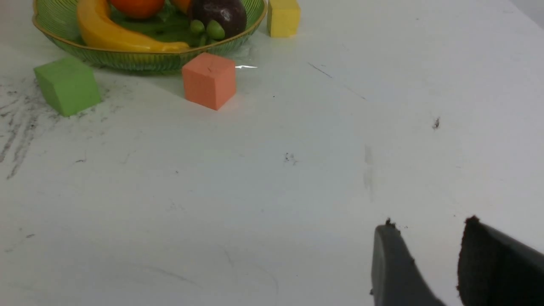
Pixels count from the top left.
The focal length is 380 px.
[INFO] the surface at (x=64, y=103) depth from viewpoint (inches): 13
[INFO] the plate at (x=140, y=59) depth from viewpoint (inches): 14
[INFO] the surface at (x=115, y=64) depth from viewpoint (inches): 15
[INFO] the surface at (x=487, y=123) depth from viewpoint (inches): 15
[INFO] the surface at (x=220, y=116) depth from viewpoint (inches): 14
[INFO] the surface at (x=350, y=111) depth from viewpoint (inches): 15
